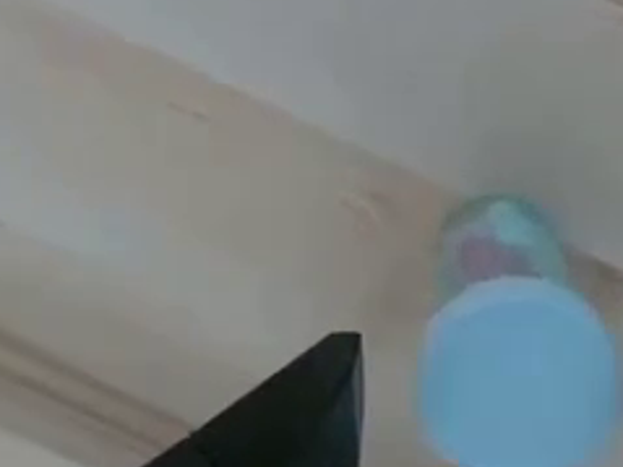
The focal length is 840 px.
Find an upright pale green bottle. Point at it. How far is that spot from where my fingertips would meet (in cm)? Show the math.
Where the fingertips would meet: at (507, 367), depth ≈ 10.9 cm
Upright pale green bottle: at (514, 371), depth ≈ 10.3 cm
Ahead = object depth - fingertip depth = 10.3 - 10.9 = -0.6 cm
Right of the fingertips ≈ 0.0 cm
Down from the fingertips ≈ 0.0 cm
Distance = √(ahead² + right² + down²) = √((-0.6)² + 0.0² + 0.0²) = 0.6 cm
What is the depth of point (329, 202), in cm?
16.2
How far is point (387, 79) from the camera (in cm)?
15.6
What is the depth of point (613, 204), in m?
0.161
